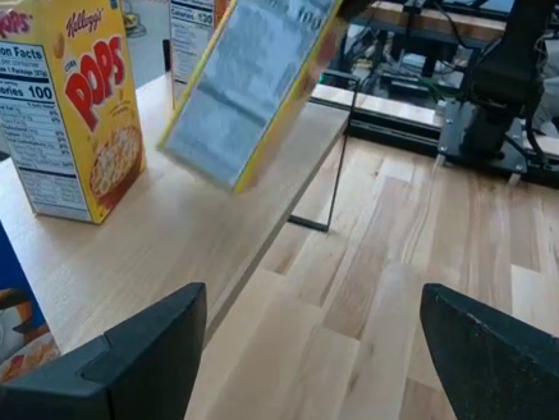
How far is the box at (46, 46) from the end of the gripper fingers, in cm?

approximately 16.2 cm

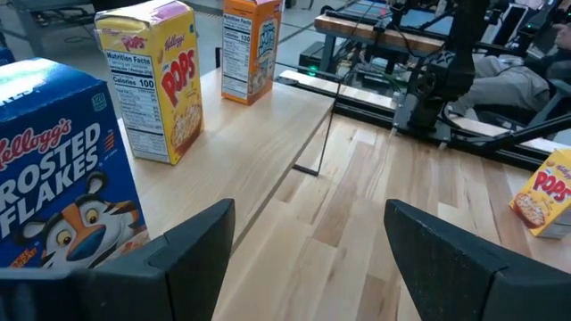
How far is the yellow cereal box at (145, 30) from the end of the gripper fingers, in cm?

approximately 17.5 cm

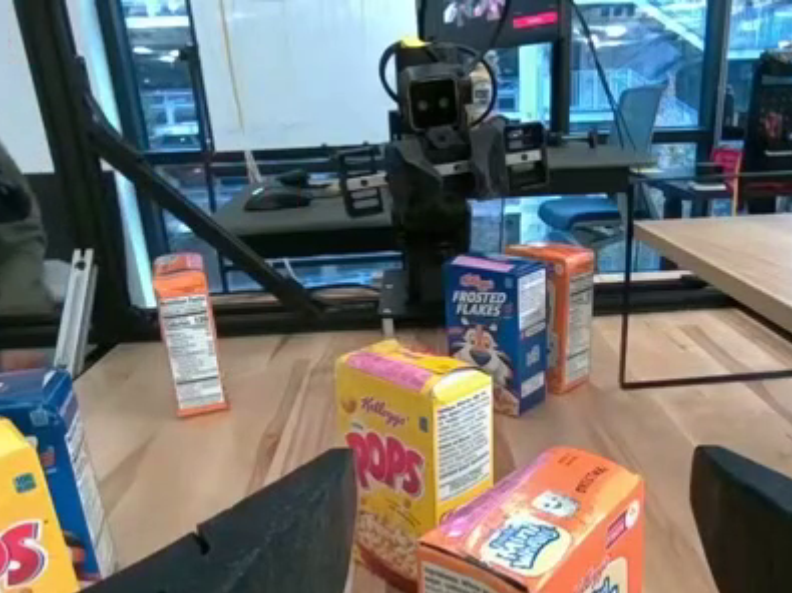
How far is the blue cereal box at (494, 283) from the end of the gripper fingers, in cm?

approximately 39.8 cm

